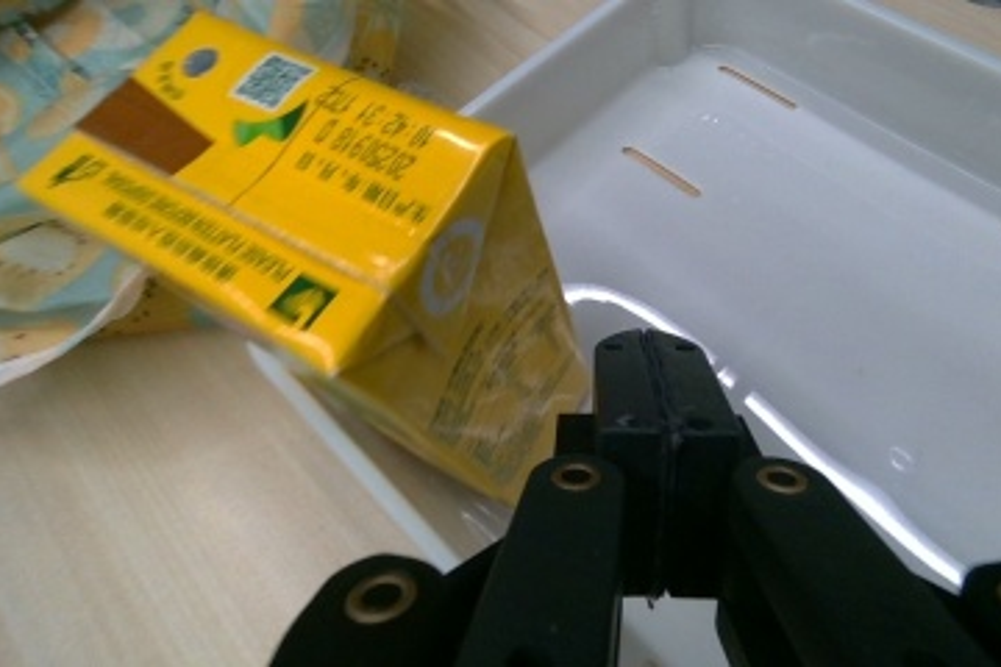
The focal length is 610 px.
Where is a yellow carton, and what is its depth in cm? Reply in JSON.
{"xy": [323, 201], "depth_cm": 7.9}
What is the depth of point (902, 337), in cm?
18.0
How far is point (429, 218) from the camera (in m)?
0.077
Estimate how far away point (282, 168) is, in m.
0.082
